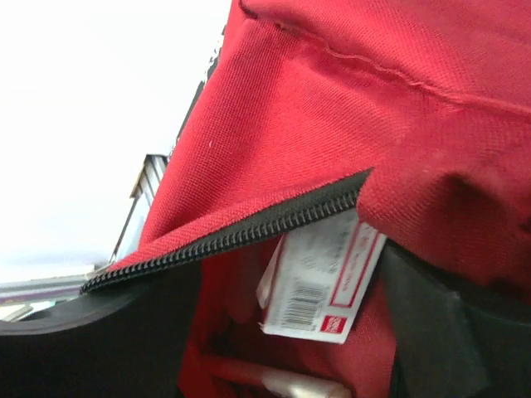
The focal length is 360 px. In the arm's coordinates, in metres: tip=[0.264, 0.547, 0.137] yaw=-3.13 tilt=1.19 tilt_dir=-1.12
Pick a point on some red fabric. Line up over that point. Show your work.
Red fabric: pixel (463, 94)
Where the gripper would land: (292, 248)
Gap right in the image: about 0.074 m
Gap up in the image: about 0.041 m
Image right, in the arm's axes = (cos(yaw), sin(yaw)) = (cos(-3.13), sin(-3.13)) = (-1.000, -0.012)
Image up, in the arm's axes = (-sin(yaw), cos(yaw)) = (0.012, -1.000)
Move = gap right * image right + gap up * image up = 0.074 * (-1.000, -0.012) + 0.041 * (0.012, -1.000) = (-0.074, -0.042) m
New position = tip + move = (0.264, 0.547) + (-0.074, -0.042) = (0.190, 0.505) m
Length of the move = sqrt((-0.074)^2 + (-0.042)^2) = 0.085 m
Lined up before moving (within 0.02 m)? 0.085 >= 0.02, so no
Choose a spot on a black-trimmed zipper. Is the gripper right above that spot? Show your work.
Black-trimmed zipper: pixel (328, 201)
Where the gripper would land: (292, 248)
Gap right in the image: about 0.048 m
Gap up in the image: about 0.012 m
Image right, in the arm's axes = (cos(yaw), sin(yaw)) = (cos(-3.13), sin(-3.13)) = (-1.000, -0.012)
Image up, in the arm's axes = (-sin(yaw), cos(yaw)) = (0.012, -1.000)
Move = gap right * image right + gap up * image up = 0.048 * (-1.000, -0.012) + 0.012 * (0.012, -1.000) = (-0.048, -0.013) m
New position = tip + move = (0.264, 0.547) + (-0.048, -0.013) = (0.216, 0.534) m
Length of the move = sqrt((-0.048)^2 + (-0.013)^2) = 0.050 m
Lined up (within 0.02 m)? 0.050 >= 0.02, so no
